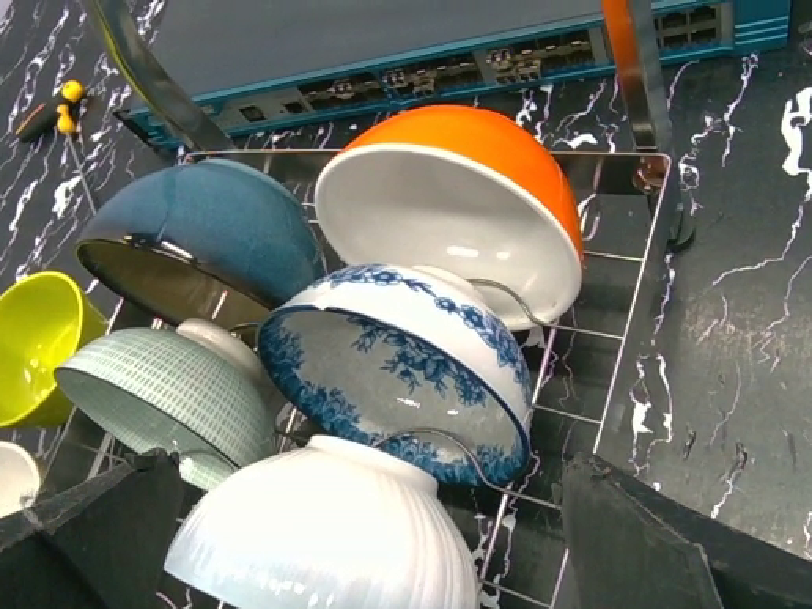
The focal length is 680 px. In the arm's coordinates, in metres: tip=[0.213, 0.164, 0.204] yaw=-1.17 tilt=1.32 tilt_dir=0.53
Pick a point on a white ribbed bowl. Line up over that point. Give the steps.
White ribbed bowl: pixel (318, 542)
Spot straight below the gripper: (563, 578)
Gap right in the image ≈ -0.049 m
Gap up in the image ≈ -0.002 m
Image right, in the arm's axes = (cos(yaw), sin(yaw)) = (cos(-1.17), sin(-1.17)) = (0.390, -0.921)
Image up, in the arm's axes = (-sin(yaw), cos(yaw)) = (0.921, 0.390)
Move = gap right × image right + gap up × image up = -0.049 × (0.390, -0.921) + (-0.002) × (0.921, 0.390) = (-0.021, 0.044) m
Target = tip + move = (0.213, 0.164) + (-0.021, 0.044) = (0.192, 0.208) m
Length of the move = √((-0.021)² + 0.044²) = 0.049 m
Already lined up (within 0.02 m)? 0.049 ≥ 0.02, so no
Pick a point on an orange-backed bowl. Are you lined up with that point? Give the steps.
Orange-backed bowl: pixel (442, 189)
Spot straight below the gripper: (563, 578)
Gap right in the image ≈ -0.006 m
Gap up in the image ≈ 0.132 m
Image right, in the arm's axes = (cos(yaw), sin(yaw)) = (cos(-1.17), sin(-1.17)) = (0.390, -0.921)
Image up, in the arm's axes = (-sin(yaw), cos(yaw)) = (0.921, 0.390)
Move = gap right × image right + gap up × image up = -0.006 × (0.390, -0.921) + 0.132 × (0.921, 0.390) = (0.119, 0.057) m
Target = tip + move = (0.213, 0.164) + (0.119, 0.057) = (0.332, 0.221) m
Length of the move = √(0.119² + 0.057²) = 0.132 m
Lined up (within 0.02 m)? 0.132 ≥ 0.02, so no
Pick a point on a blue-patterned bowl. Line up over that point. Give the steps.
Blue-patterned bowl: pixel (392, 358)
Spot straight below the gripper: (563, 578)
Gap right in the image ≈ -0.057 m
Gap up in the image ≈ 0.097 m
Image right, in the arm's axes = (cos(yaw), sin(yaw)) = (cos(-1.17), sin(-1.17)) = (0.390, -0.921)
Image up, in the arm's axes = (-sin(yaw), cos(yaw)) = (0.921, 0.390)
Move = gap right × image right + gap up × image up = -0.057 × (0.390, -0.921) + 0.097 × (0.921, 0.390) = (0.067, 0.090) m
Target = tip + move = (0.213, 0.164) + (0.067, 0.090) = (0.280, 0.254) m
Length of the move = √(0.067² + 0.090²) = 0.112 m
Already lined up (within 0.02 m)? 0.112 ≥ 0.02, so no
